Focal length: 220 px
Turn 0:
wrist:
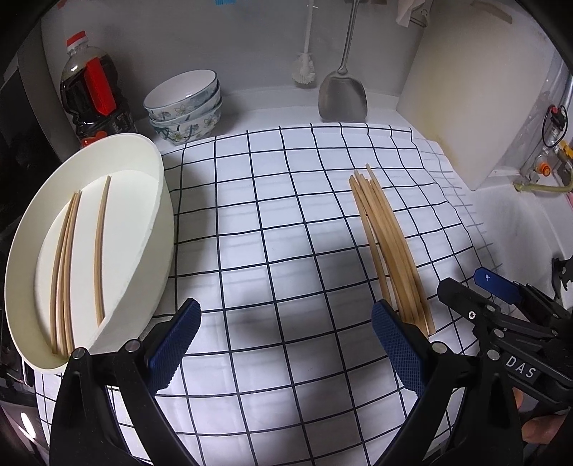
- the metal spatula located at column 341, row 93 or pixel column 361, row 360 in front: Pixel column 361, row 360
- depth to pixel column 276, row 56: 28.4 centimeters
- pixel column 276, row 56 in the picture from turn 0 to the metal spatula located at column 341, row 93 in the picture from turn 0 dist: 13.5 centimeters
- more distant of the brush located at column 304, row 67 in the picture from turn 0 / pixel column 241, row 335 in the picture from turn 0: The brush located at column 304, row 67 in the picture from turn 0
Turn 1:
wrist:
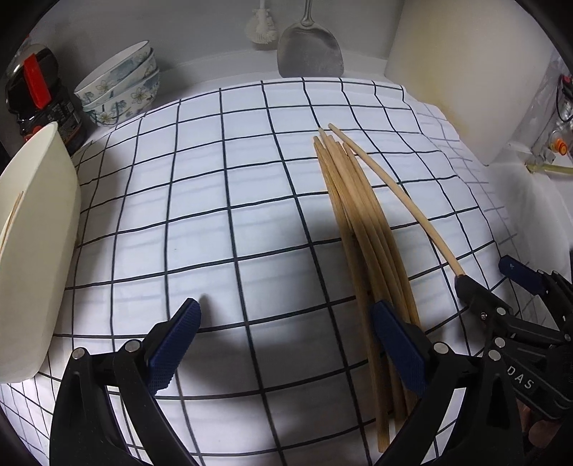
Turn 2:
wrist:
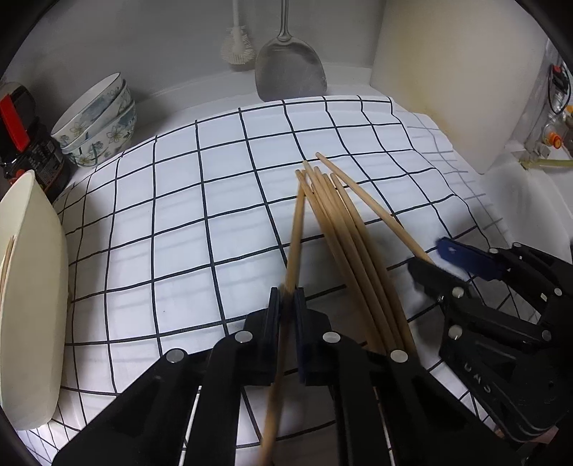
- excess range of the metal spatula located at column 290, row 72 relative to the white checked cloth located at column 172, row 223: 4.8 centimeters
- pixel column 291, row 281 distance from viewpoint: 13.2 centimeters
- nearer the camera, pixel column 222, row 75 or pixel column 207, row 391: Pixel column 207, row 391
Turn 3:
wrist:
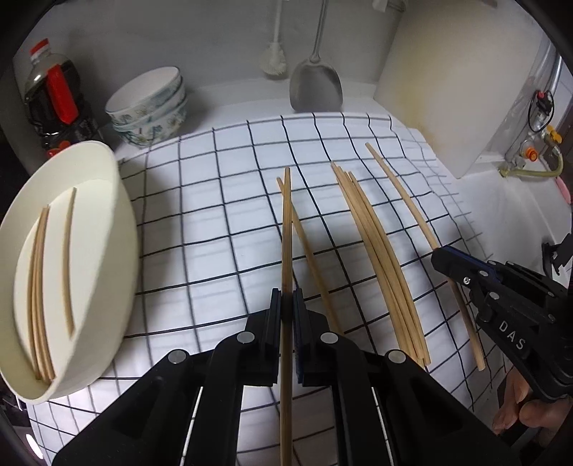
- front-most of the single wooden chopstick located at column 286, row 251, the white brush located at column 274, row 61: The single wooden chopstick
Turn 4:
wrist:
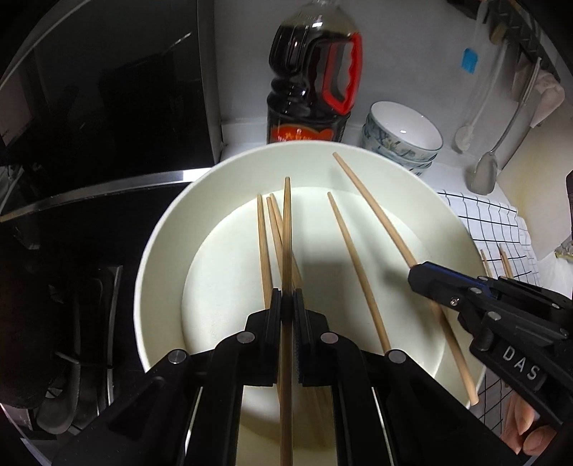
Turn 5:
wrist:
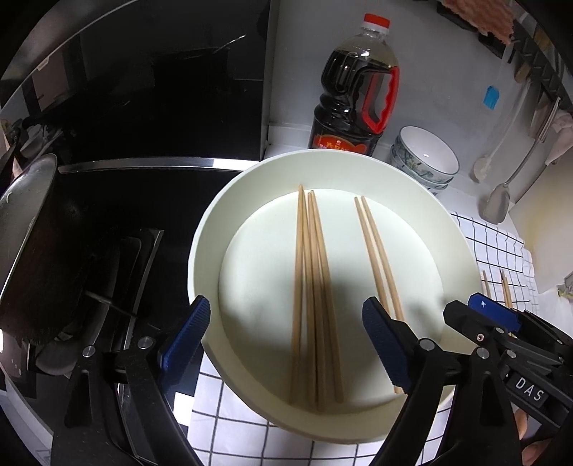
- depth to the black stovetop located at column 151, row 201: 27.6 centimeters
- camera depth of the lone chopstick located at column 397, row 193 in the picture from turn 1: 15.9 centimeters
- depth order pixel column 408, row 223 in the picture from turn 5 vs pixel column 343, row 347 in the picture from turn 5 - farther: Pixel column 408, row 223 in the picture from turn 5
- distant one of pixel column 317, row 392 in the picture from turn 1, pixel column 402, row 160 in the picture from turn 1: Pixel column 402, row 160 in the picture from turn 1
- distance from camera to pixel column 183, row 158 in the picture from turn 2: 18.1 centimeters
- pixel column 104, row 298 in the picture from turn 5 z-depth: 14.5 centimeters
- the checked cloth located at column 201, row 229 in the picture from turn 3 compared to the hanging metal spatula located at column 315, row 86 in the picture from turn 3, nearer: The checked cloth
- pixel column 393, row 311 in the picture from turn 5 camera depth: 20.1 centimeters
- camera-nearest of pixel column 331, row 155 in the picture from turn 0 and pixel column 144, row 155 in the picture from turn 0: Pixel column 144, row 155 in the picture from turn 0
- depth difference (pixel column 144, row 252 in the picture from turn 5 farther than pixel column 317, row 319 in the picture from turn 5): 4.0 centimeters
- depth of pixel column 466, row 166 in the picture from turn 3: 27.5 centimeters
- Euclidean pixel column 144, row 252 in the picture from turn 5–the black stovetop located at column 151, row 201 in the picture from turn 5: 9.1 centimeters
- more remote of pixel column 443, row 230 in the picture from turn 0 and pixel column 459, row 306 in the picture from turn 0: Pixel column 443, row 230 in the picture from turn 0
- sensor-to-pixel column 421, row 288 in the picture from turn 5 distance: 21.9 centimeters
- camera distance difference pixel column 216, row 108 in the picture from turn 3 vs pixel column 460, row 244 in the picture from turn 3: 10.0 centimeters
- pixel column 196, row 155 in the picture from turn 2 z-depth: 18.4 centimeters
